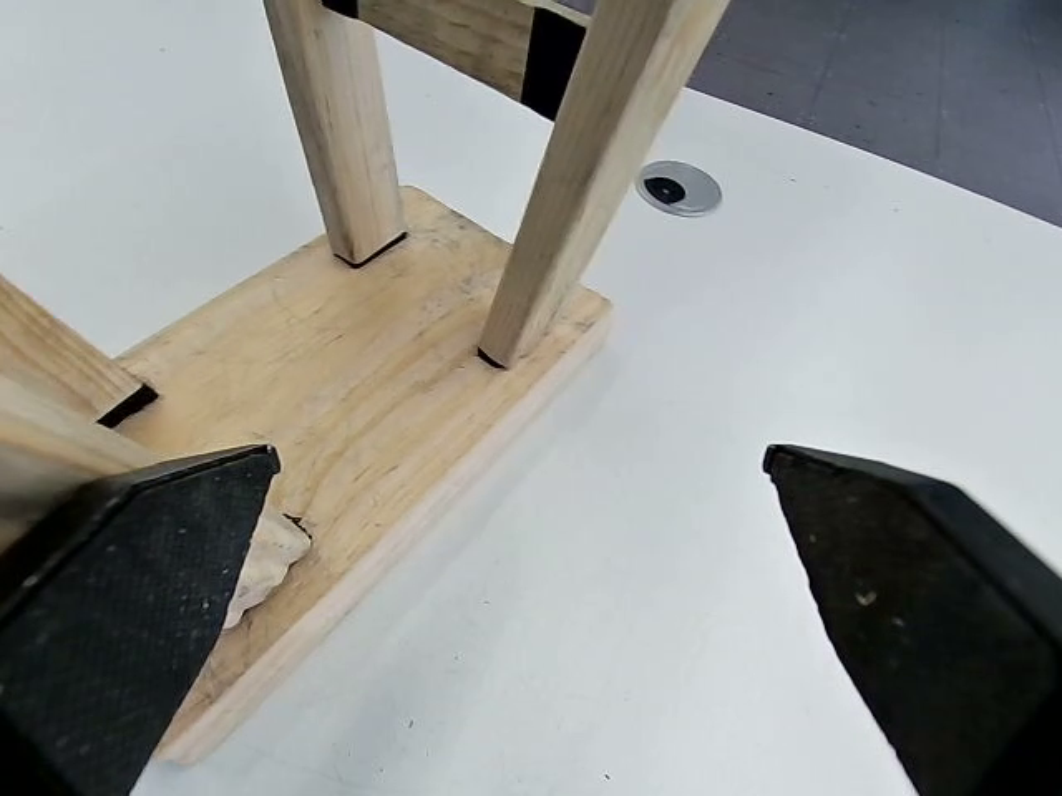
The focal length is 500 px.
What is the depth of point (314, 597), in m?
0.16
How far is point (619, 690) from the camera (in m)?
0.18
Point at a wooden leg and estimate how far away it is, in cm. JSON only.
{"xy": [326, 50], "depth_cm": 17.1}
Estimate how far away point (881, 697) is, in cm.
6.5
